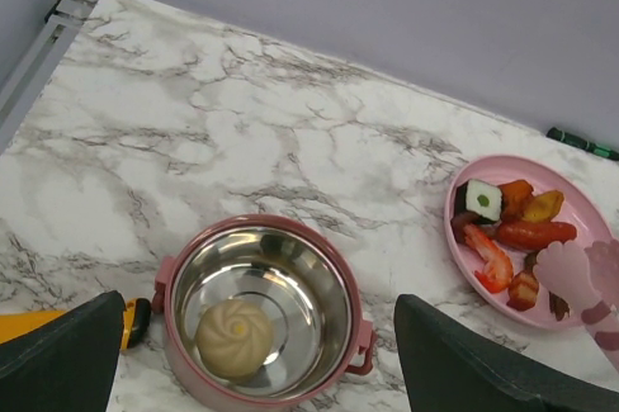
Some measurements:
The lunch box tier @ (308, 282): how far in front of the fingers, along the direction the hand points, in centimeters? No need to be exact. 16 cm
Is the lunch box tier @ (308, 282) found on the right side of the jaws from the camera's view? yes
